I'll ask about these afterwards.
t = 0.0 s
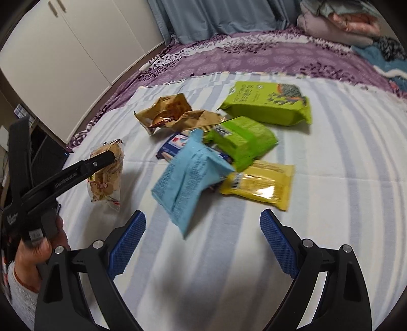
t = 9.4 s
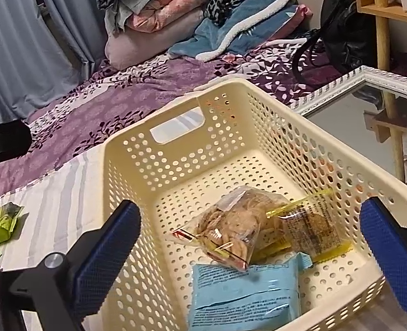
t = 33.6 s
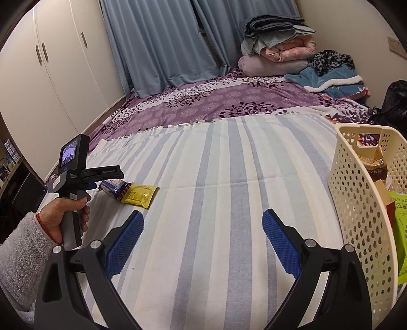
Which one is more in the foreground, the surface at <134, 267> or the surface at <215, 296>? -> The surface at <215, 296>.
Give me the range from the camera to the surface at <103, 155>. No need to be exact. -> 58 centimetres.
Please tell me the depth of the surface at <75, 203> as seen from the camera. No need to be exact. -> 20 centimetres.
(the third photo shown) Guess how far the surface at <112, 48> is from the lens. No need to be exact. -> 100 centimetres.
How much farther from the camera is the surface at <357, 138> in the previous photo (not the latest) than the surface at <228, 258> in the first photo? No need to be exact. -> 21 centimetres.
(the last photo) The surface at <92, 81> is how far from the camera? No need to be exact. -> 92 centimetres.
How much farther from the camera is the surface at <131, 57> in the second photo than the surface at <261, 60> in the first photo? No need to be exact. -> 76 centimetres.
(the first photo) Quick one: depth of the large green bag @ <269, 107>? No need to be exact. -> 19 centimetres.
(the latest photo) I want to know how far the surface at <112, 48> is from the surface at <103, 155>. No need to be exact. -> 127 centimetres.
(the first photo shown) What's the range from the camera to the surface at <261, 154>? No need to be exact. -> 19 centimetres.
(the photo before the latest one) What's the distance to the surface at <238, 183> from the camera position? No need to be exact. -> 34 centimetres.
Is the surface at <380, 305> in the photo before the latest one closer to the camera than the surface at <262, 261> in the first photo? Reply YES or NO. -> NO.
